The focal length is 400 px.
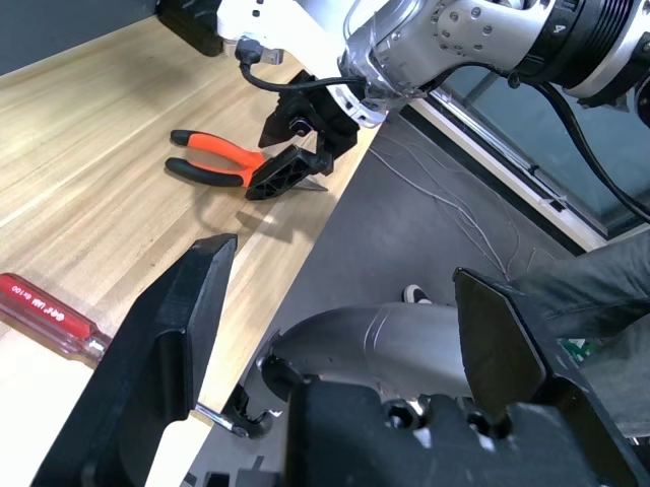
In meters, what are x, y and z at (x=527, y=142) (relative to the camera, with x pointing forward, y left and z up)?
(2.167, -1.129, 0.574)

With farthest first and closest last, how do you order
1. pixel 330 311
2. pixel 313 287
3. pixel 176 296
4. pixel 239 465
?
pixel 313 287 → pixel 239 465 → pixel 330 311 → pixel 176 296

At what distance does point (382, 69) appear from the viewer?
0.270m

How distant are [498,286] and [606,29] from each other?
0.202 meters

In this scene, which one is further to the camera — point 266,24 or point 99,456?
point 266,24

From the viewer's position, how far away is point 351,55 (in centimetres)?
27.9

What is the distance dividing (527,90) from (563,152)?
417 millimetres

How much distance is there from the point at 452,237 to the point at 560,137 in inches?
41.97

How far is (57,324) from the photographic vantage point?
0.246 metres

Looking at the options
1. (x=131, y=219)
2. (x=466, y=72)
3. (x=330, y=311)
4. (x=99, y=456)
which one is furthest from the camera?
(x=466, y=72)

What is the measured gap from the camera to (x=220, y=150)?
38.8 cm

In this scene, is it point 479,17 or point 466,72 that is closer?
point 479,17

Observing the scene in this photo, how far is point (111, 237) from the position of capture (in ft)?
1.008

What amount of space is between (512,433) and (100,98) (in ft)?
1.383

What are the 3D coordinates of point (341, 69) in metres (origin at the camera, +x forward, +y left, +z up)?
(0.289, -0.016, 0.129)

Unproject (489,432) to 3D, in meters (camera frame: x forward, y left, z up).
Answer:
(0.064, -0.027, -0.030)

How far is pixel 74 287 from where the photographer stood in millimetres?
277

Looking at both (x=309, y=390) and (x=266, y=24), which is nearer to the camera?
(x=309, y=390)

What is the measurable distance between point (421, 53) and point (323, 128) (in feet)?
0.328

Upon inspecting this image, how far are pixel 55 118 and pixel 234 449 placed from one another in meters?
0.688

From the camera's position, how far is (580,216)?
7.461 ft

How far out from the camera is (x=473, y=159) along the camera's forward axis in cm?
205.8

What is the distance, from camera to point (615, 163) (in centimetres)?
198.9
